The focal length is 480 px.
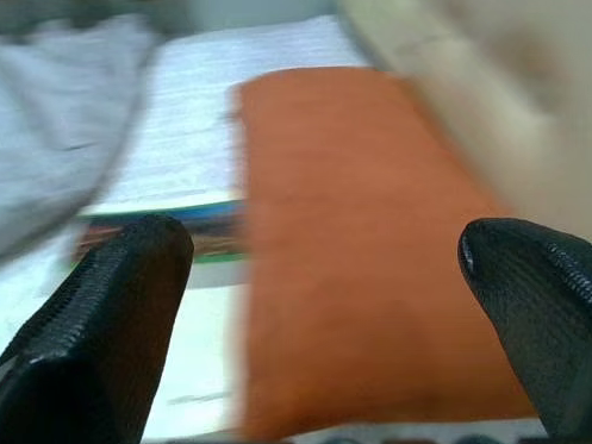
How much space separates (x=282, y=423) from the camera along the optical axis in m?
0.285

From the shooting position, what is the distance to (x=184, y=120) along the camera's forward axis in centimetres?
73.4

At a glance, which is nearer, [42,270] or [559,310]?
[559,310]

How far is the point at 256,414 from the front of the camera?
0.287m

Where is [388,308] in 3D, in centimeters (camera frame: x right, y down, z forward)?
(5.7, 5.3, 29.9)

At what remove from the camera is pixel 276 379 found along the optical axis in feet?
0.953

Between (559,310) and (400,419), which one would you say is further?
(400,419)

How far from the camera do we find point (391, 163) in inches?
16.13

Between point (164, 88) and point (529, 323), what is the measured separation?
2.722 ft

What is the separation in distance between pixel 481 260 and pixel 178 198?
1.651ft

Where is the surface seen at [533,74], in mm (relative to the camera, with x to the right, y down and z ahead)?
(180, -112, 360)

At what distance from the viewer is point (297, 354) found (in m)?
0.294

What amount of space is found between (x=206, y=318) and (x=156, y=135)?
0.371 m

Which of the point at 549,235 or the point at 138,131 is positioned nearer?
the point at 549,235

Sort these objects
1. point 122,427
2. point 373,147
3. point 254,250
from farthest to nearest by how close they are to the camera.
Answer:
point 373,147
point 254,250
point 122,427

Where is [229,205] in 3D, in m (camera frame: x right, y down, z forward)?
(-0.075, -0.019, 0.545)

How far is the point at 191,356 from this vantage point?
0.393 meters

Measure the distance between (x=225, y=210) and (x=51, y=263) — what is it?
0.183 metres

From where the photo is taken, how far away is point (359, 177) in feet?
1.302

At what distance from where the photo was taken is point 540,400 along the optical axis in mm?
78

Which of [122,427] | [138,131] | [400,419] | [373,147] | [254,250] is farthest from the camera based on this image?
[138,131]

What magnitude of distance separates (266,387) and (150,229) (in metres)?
0.223

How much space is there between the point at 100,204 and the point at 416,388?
427 mm
